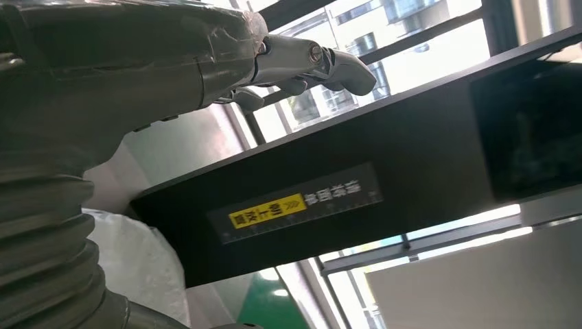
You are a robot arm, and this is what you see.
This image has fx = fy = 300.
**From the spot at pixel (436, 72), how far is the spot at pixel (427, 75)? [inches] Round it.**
approx. 3 inches

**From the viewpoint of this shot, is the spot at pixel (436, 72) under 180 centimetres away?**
no

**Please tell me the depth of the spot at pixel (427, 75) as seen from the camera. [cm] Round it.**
approx. 271 centimetres

